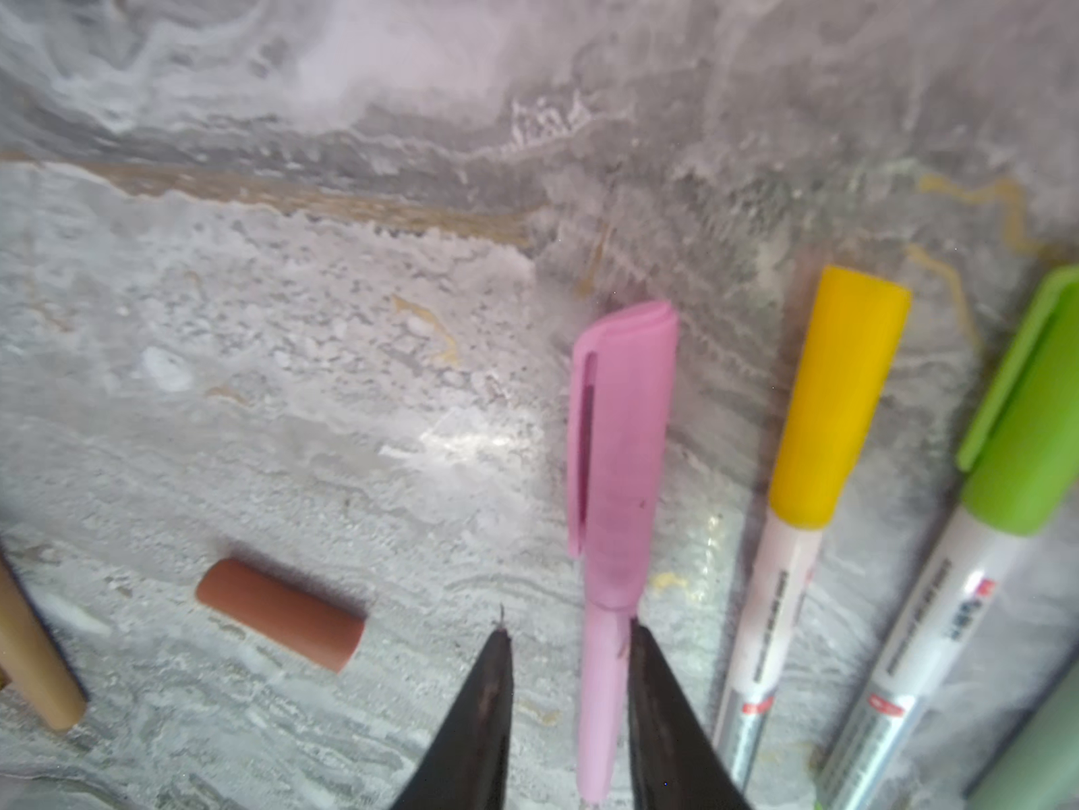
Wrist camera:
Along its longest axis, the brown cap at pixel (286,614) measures 1.7 inches.
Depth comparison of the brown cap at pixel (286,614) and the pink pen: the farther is the brown cap.
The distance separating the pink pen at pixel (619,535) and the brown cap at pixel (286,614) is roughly 3.6 inches.
